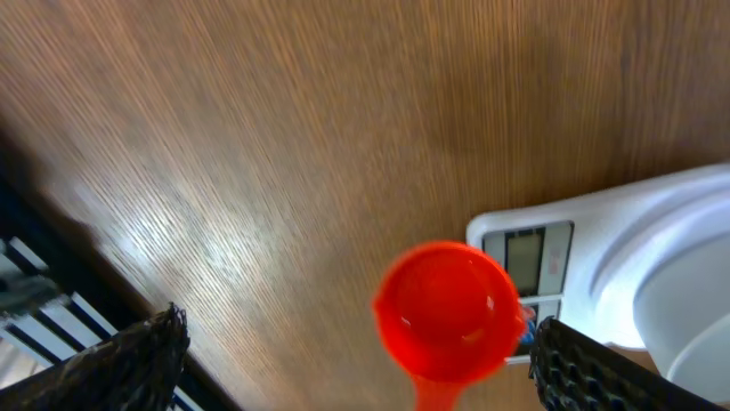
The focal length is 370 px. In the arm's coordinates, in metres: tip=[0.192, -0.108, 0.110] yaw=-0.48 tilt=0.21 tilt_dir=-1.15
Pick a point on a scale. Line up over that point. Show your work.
Scale: at (607, 252)
Going straight down, the gripper lands at: (325, 140)
Error right in the picture ≈ 0.177 m
Error up in the picture ≈ -0.076 m
Picture right, in the arm's axes = (cos(yaw), sin(yaw)) = (cos(-0.48), sin(-0.48)) = (0.887, -0.462)
Picture up, in the arm's axes = (-sin(yaw), cos(yaw)) = (0.462, 0.887)
Move = error right × picture right + error up × picture up = 0.177 × (0.887, -0.462) + (-0.076) × (0.462, 0.887) = (0.122, -0.149) m
Target = tip + move = (0.192, -0.108) + (0.122, -0.149) = (0.314, -0.257) m
Length of the move = √(0.122² + (-0.149)²) = 0.193 m
Lined up before the move (within 0.02 m)? 0.193 ≥ 0.02, so no
